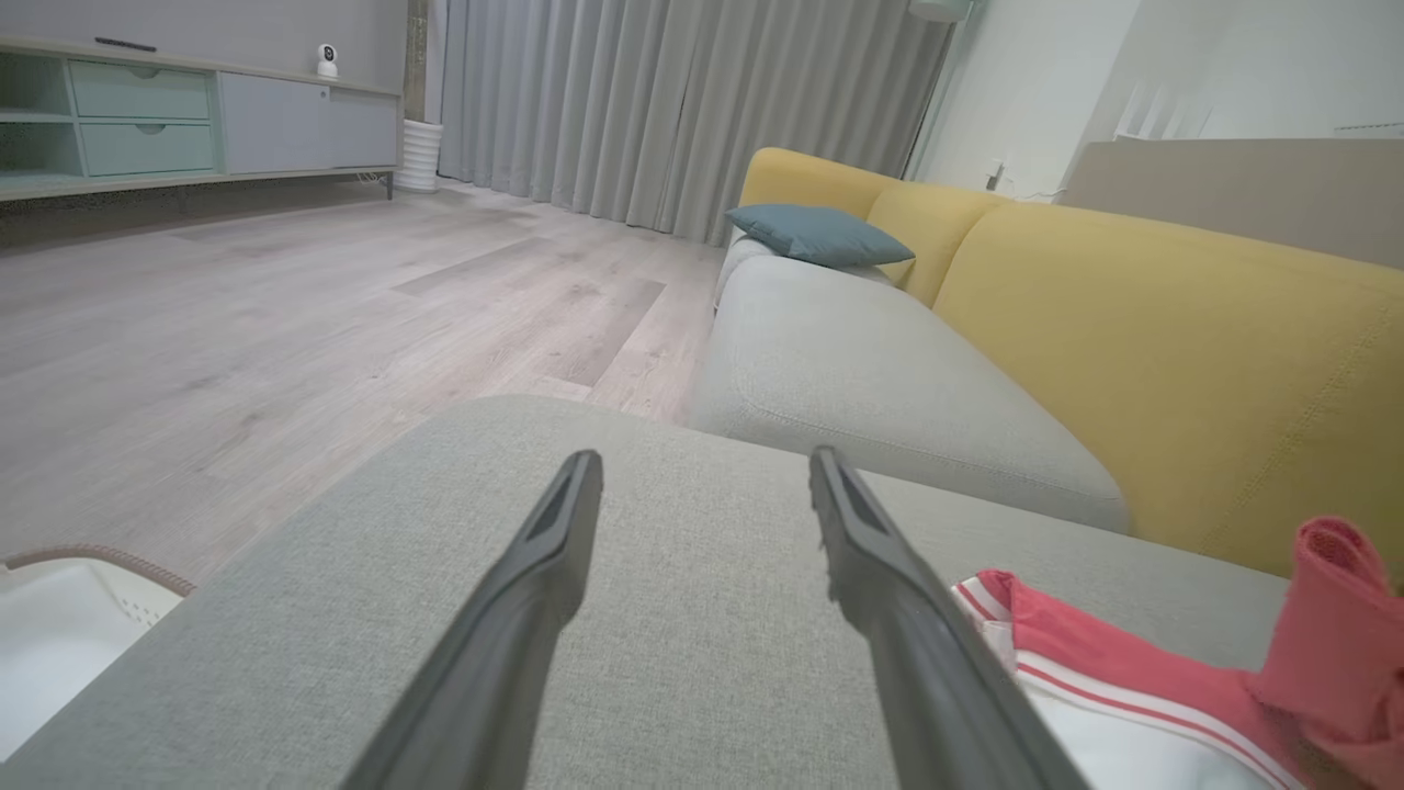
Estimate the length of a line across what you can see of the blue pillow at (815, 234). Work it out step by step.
True span ≈ 65.0 cm
Edges: (726, 214), (913, 256)
Span in pixels = sqrt((913 - 726)^2 + (256 - 214)^2) = 192 px
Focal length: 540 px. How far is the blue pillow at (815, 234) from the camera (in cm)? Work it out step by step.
Distance = focal length * true span / span in pixels = 540 * 65.0 / 192 = 182.8 cm
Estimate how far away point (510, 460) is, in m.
0.379
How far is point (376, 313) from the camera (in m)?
1.434
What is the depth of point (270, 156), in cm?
189.5
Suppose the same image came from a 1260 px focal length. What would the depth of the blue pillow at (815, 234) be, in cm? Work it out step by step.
Distance = focal length * true span / span in pixels = 1260 * 65.0 / 192 = 426.6 cm
